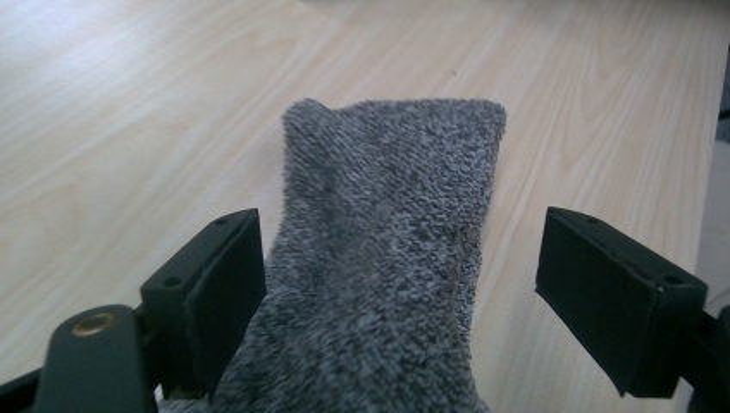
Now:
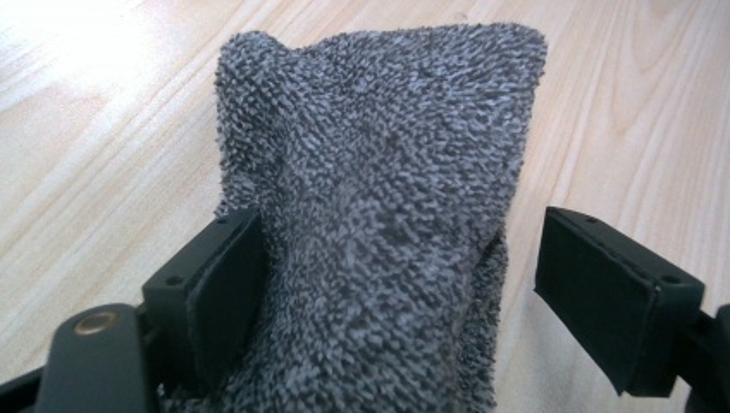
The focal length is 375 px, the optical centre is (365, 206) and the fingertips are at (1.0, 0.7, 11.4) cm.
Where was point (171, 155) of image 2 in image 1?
[236, 169]
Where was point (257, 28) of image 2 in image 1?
[297, 77]
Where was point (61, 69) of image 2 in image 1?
[155, 104]
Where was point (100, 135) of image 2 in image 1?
[184, 153]
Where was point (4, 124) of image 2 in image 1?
[116, 143]
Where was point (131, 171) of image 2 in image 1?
[208, 179]
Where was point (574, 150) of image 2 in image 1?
[532, 177]
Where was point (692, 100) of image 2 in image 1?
[623, 144]
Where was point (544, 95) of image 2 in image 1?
[512, 136]
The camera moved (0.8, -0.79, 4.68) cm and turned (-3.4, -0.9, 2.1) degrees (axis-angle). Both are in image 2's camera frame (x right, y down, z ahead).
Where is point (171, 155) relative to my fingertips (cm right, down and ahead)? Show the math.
In image 1: (236, 169)
Lens distortion: small
With the camera's turn undone = (236, 169) rotated by (3.4, 0.9, -2.1) degrees = (240, 151)
Disparity in x = 240 − 171 = 69 px
Pixels from centre = 240 − 365 = -125 px
Depth = (focal length × move right − pixels from centre × move ahead) / disparity = (375 × 0.8 − (-125) × 4.68) / 69 = (300 − (-585)) / 69 = 885 / 69 = 12.8 cm
Right of the camera = (x − centre x) × depth / focal length = (171 − 365) × 12.8 / 375 = -6.6 cm
Down from the camera = (y − centre y) × depth / focal length = (155 − 206) × 12.8 / 375 = -1.7 cm
Offset = (right, down, depth) − fingertips = (-6.6, -1.7, 12.8) − (1.0, 0.7, 11.4) = (-7.6, -2.4, 1.4) cm
Would closing now pinch that exact spot? no
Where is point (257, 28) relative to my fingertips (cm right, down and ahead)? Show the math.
In image 1: (297, 77)
Lens distortion: small
With the camera's turn undone = (297, 77) rotated by (3.4, 0.9, -2.1) degrees = (296, 55)
Disparity in x = 296 − 257 = 39 px
Pixels from centre = 296 − 365 = -69 px
Depth = (focal length × move right − pixels from centre × move ahead) / disparity = (375 × 0.8 − (-69) × 4.68) / 39 = (300 − (-322.92)) / 39 = 622.92 / 39 = 16.0 cm
Right of the camera = (x − centre x) × depth / focal length = (257 − 365) × 16.0 / 375 = -4.6 cm
Down from the camera = (y − centre y) × depth / focal length = (28 − 206) × 16.0 / 375 = -7.6 cm
Offset = (right, down, depth) − fingertips = (-4.6, -7.6, 16.0) − (1.0, 0.7, 11.4) = (-5.6, -8.3, 4.6) cm
Would closing now pinch that exact spot? no
